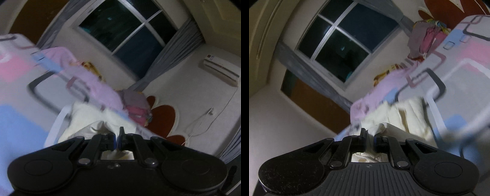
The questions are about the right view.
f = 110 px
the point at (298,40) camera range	167 cm
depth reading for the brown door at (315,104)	239 cm
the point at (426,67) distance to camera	52 cm
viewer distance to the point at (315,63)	199 cm
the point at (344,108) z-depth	226 cm
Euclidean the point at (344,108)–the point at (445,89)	208 cm
